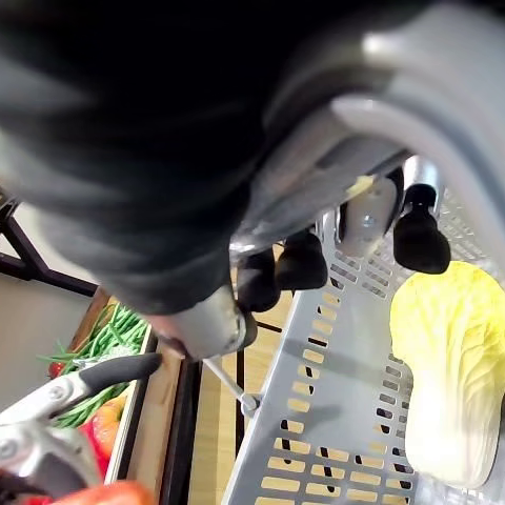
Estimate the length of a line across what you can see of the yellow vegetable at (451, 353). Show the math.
Physical size ≈ 16.7 cm
Opposite edges: (413, 467), (481, 269)
Size in pixels = √((481 − 413)² + (467 − 269)²) = 209 px
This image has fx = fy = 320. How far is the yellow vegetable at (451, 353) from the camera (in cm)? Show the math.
Distance from the camera = focal length × physical size ÷ size in pixels = 320 × 16.7 ÷ 209 = 25.6 cm
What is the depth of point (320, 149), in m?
0.066
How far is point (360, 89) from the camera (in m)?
0.057
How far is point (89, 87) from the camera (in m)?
0.044
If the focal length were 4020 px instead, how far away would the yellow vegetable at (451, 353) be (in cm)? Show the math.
Distance from the camera = focal length × physical size ÷ size in pixels = 4020 × 16.7 ÷ 209 = 321.2 cm
